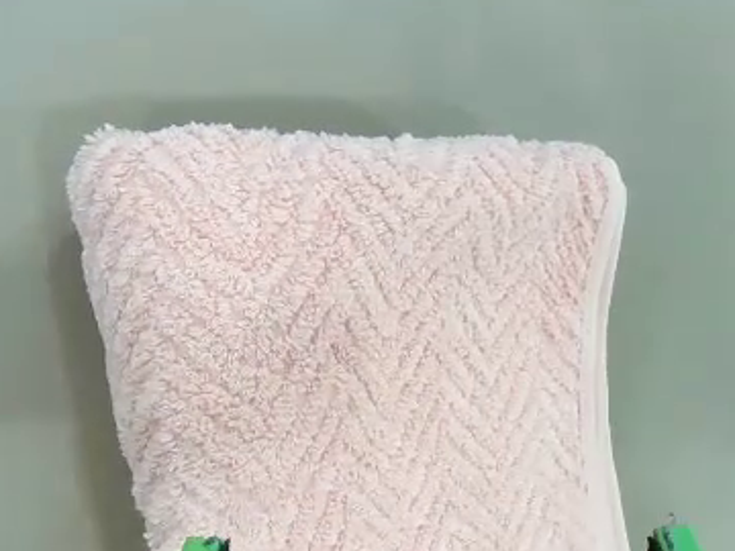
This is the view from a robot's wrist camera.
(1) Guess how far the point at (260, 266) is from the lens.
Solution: Maybe 20.1 centimeters.
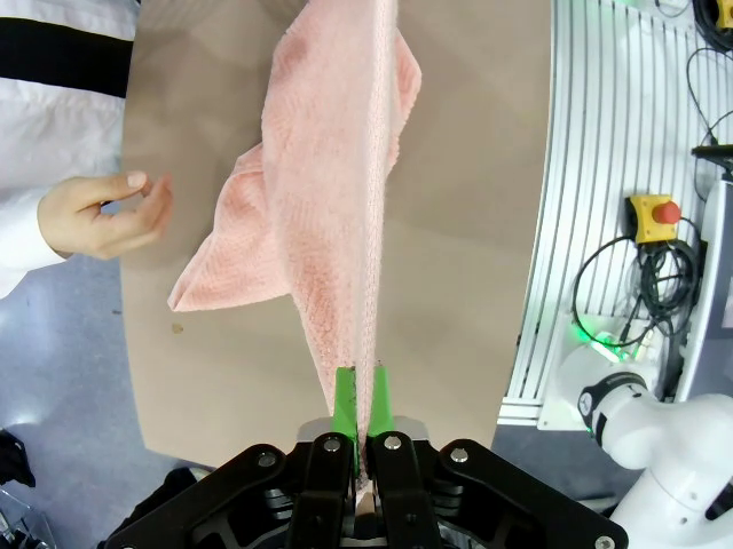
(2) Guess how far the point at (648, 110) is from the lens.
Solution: Maybe 58.3 centimeters.
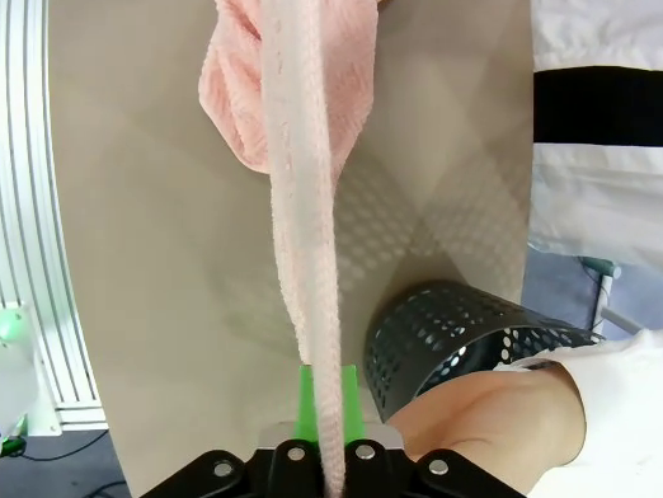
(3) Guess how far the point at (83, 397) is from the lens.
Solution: Maybe 65.5 centimeters.
